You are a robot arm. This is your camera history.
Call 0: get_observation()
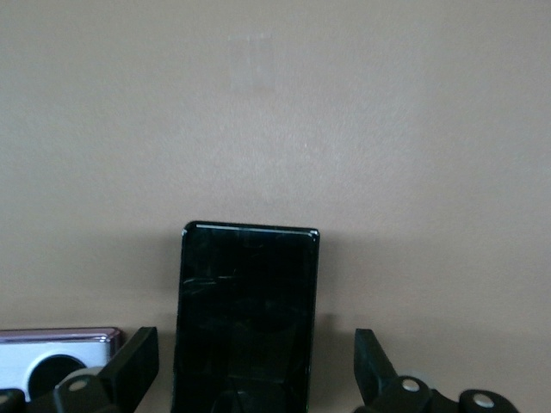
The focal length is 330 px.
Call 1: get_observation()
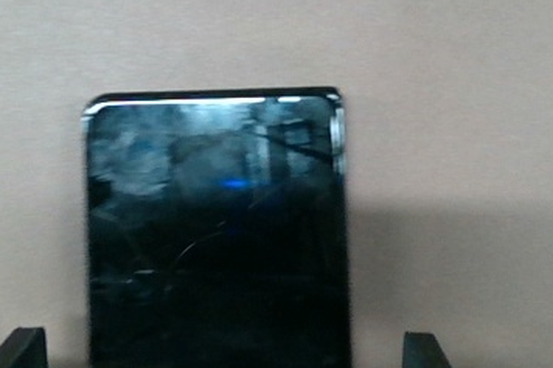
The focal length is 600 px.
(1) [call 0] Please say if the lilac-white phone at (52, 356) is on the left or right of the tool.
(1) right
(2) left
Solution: 2
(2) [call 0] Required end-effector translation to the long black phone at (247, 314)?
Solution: left 0.2 inches / up 0.5 inches / back 0.1 inches
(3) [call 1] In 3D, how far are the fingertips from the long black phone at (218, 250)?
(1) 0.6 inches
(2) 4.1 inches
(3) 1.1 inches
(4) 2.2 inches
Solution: 3
